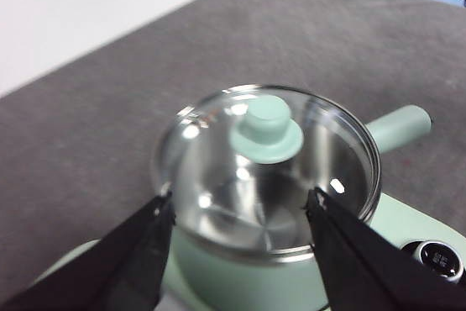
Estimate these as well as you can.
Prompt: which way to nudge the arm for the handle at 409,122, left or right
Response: Right

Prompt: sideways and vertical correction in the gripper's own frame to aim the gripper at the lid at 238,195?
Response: Left: 0.4 centimeters, down: 9.1 centimeters

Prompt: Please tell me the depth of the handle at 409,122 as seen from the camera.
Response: ~33.6 centimeters

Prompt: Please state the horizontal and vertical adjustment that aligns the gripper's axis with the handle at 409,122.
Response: Right: 14.6 centimeters, down: 5.7 centimeters

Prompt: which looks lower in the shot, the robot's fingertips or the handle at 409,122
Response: The robot's fingertips

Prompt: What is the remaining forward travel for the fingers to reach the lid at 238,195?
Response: ~14.4 centimeters

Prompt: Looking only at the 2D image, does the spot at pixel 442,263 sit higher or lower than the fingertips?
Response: Lower

